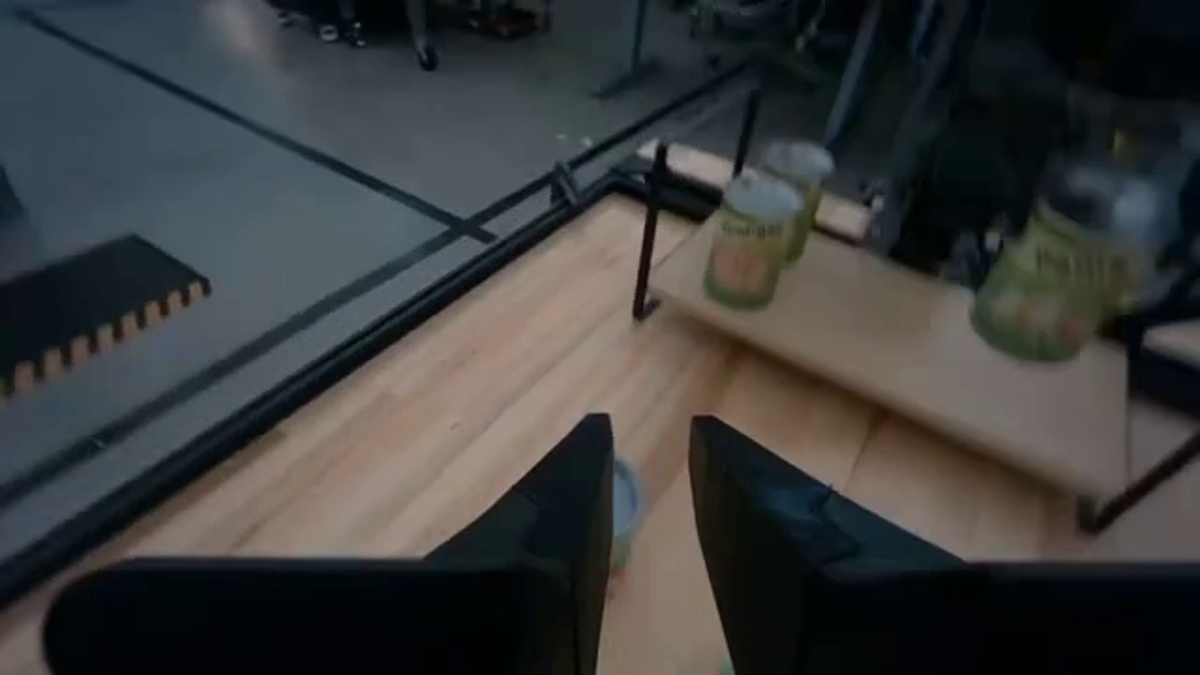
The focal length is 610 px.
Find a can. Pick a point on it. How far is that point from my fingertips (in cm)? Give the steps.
Where the fingertips would meet: at (660, 450), depth ≈ 11.0 cm
Can: at (764, 203), depth ≈ 50.3 cm
Forward = object depth - fingertip depth = 50.3 - 11.0 = 39.3 cm
Right of the fingertips ≈ 12.2 cm
Down from the fingertips ≈ -13.5 cm
Total distance = √(forward² + right² + down²) = √(39.3² + 12.2² + (-13.5)²) = 43.3 cm
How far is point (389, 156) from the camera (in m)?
2.77
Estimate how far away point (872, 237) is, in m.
0.69
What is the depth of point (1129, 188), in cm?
31.1
